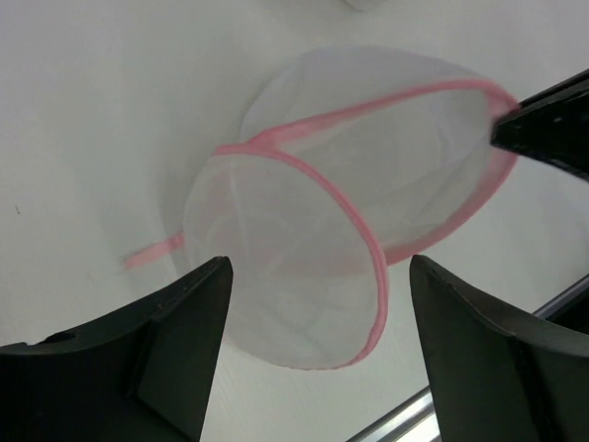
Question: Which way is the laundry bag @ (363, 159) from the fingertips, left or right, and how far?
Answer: right 40 millimeters

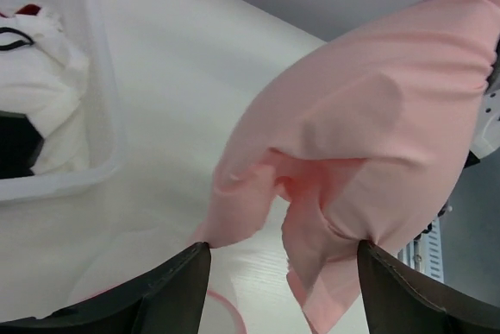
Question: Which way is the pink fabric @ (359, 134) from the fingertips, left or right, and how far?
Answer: right 27 millimeters

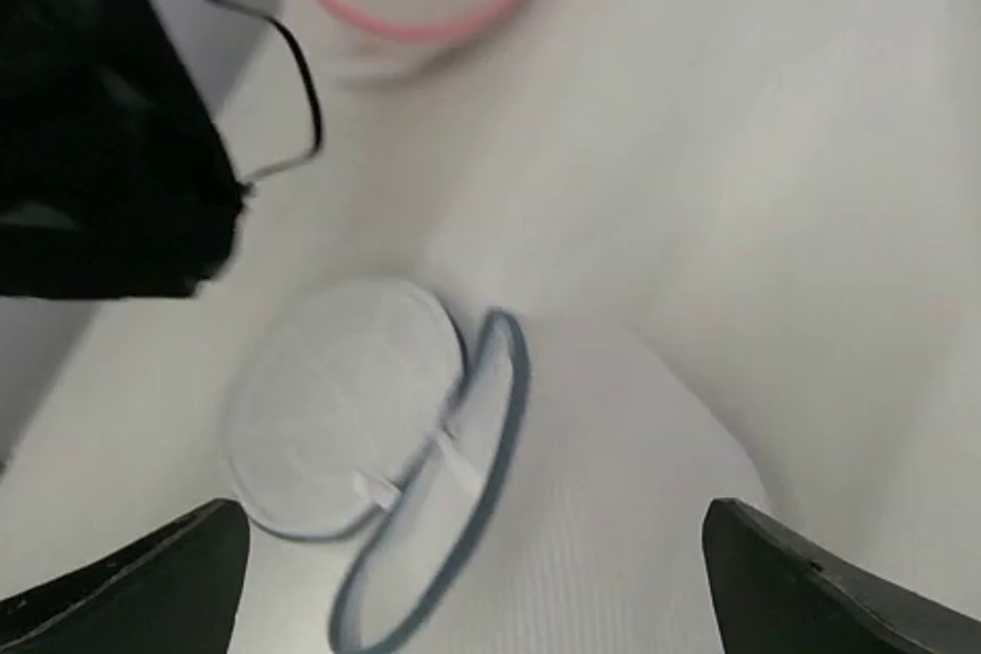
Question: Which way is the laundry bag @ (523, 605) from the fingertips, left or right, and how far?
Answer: right 14 millimeters

